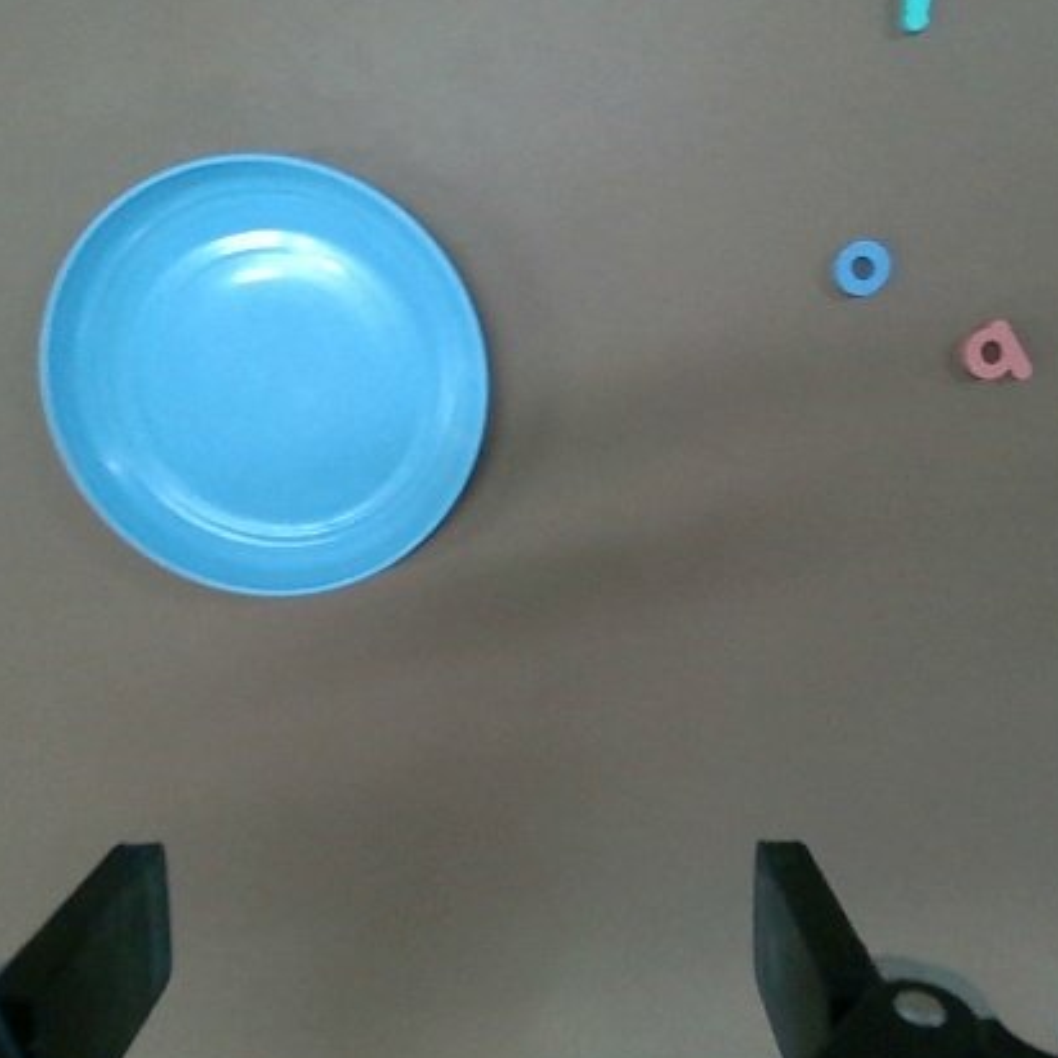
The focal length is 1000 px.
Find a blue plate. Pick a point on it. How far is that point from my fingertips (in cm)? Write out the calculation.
Where the fingertips would meet: at (464, 862), depth ≈ 16.4 cm
Blue plate: at (265, 373), depth ≈ 45.8 cm
Ahead = object depth - fingertip depth = 45.8 - 16.4 = 29.4 cm
Right of the fingertips ≈ -11.0 cm
Down from the fingertips ≈ -11.4 cm
Straight-line distance = √(ahead² + right² + down²) = √(29.4² + (-11.0)² + (-11.4)²) = 33.4 cm
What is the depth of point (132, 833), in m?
0.522
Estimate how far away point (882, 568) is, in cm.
49.4
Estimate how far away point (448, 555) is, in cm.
48.8
